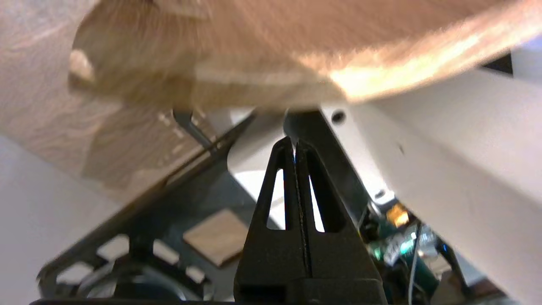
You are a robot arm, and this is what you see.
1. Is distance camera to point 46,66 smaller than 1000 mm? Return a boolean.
True
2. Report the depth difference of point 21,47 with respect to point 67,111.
-104 mm.
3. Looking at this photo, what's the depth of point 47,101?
623 mm.
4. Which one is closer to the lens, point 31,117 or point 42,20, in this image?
Point 42,20.
